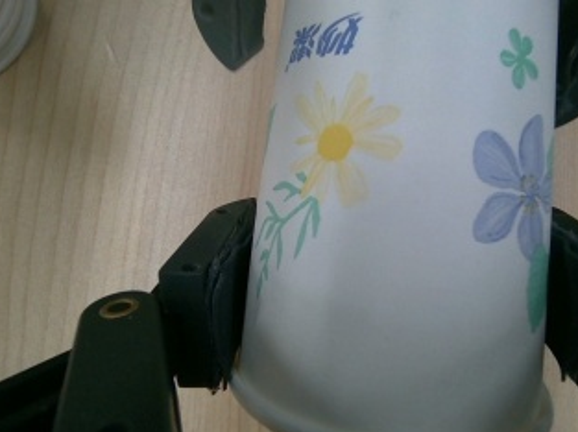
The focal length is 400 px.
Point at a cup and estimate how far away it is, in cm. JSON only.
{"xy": [394, 229], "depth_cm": 5.5}
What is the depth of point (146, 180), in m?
0.145
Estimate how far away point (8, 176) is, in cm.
13.9
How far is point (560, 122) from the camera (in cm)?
8.3
